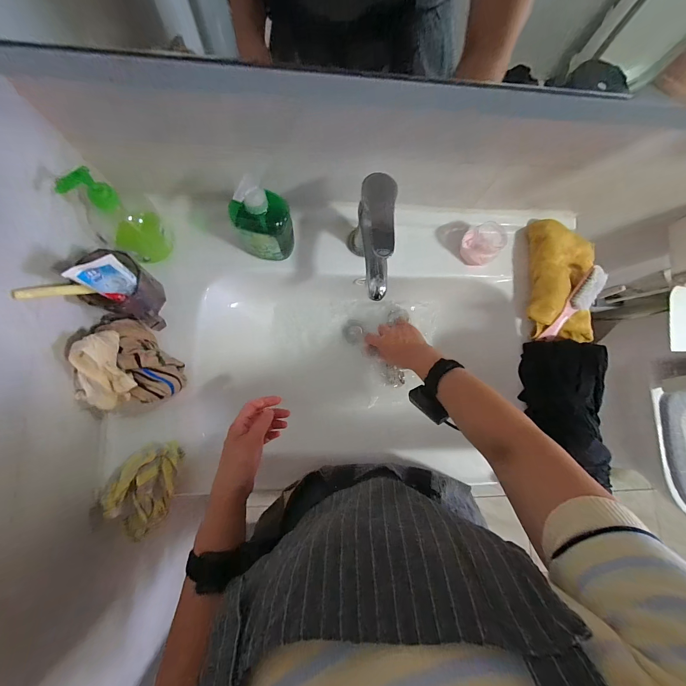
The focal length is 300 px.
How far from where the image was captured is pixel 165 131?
408 millimetres

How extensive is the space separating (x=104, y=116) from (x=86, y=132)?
34 mm

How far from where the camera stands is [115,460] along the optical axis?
456mm

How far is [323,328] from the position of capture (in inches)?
25.05

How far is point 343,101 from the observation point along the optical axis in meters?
0.437

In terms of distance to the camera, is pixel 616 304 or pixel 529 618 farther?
pixel 616 304

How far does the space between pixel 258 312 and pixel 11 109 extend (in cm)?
37.1

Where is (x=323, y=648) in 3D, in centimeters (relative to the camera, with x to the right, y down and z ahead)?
(-1.2, 18.7, 18.5)

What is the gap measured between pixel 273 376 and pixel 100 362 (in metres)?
0.282

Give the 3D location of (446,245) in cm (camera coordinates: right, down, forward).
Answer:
(19.2, -18.0, 55.9)

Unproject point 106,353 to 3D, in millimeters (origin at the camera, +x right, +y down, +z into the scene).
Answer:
(-308, 13, 393)

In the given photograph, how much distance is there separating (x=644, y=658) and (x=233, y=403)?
531 millimetres

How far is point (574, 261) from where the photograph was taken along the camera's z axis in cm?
52.9

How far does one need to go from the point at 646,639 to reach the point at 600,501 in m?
0.100

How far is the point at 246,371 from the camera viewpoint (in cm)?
57.1

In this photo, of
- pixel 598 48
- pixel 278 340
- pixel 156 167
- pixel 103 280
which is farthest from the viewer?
pixel 598 48

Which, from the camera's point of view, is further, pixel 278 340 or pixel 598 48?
pixel 598 48

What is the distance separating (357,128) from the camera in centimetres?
45.8

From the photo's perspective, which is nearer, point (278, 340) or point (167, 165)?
point (167, 165)

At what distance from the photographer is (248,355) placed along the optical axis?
575 mm

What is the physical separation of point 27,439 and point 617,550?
1.826 ft

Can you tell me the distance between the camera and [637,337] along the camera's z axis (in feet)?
3.140

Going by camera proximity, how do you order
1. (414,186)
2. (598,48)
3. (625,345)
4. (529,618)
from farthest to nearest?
(598,48) > (625,345) > (414,186) > (529,618)
